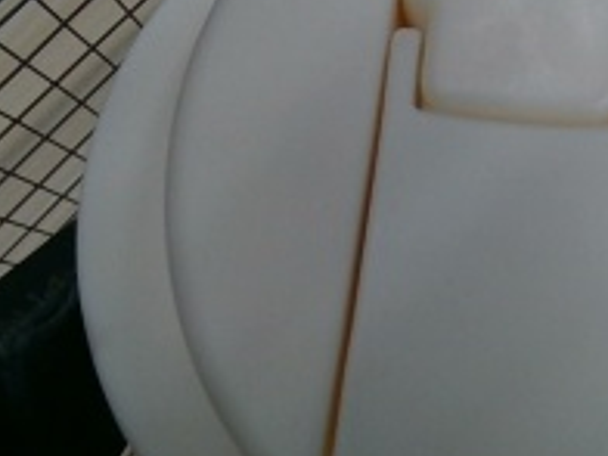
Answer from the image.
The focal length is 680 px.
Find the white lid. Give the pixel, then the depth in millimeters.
column 525, row 187, 53 millimeters

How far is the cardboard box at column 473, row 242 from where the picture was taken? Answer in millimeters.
Cardboard box not visible.

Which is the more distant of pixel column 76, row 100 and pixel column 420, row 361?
Pixel column 76, row 100.

